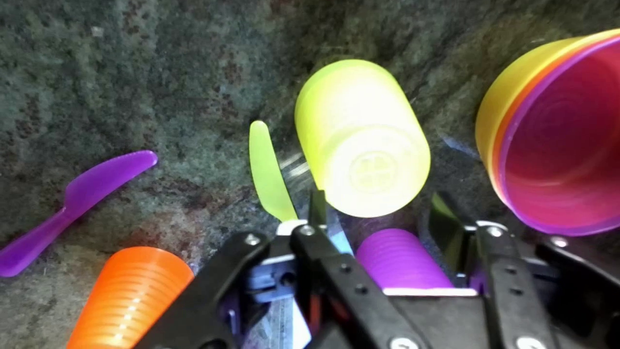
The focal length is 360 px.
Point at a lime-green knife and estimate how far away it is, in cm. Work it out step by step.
Position in the image: (270, 185)
Opposite edges: (252, 177), (279, 169)
Size in the image = √((279 − 252)² + (177 − 169)²) = 28 px
Actual size ≈ 2.1 cm
Depth = focal length × actual size / size in the image = 360 × 2.1 / 28 = 27.0 cm
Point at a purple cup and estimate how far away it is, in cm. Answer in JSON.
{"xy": [393, 256], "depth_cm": 25.3}
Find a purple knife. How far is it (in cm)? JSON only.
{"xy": [98, 182], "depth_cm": 25.5}
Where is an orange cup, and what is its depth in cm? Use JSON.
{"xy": [145, 277], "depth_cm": 26.6}
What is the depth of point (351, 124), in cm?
16.3
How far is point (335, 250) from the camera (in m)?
0.113
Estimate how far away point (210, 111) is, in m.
0.238
